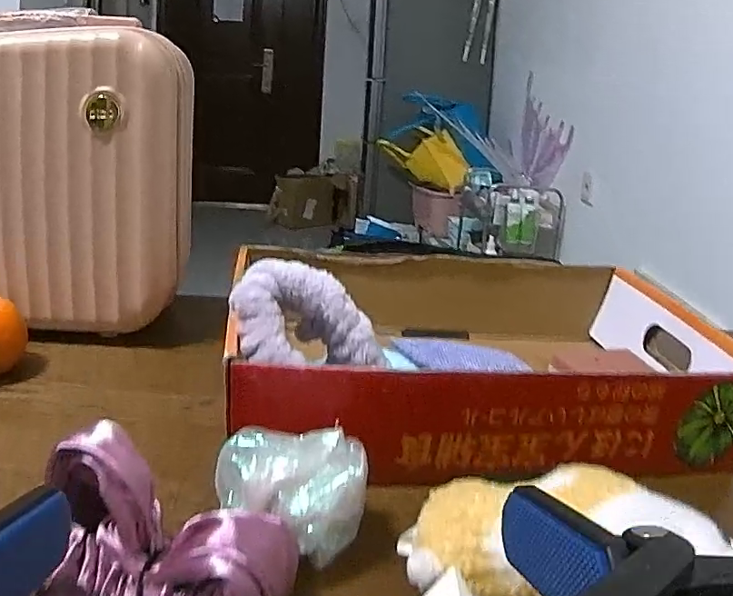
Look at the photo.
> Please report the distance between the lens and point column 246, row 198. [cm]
474.6 cm.
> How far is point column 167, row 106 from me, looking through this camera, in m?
0.445 m.
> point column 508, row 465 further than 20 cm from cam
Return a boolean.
True
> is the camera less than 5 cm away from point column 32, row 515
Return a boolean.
False
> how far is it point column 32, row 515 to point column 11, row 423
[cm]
29.4 cm.
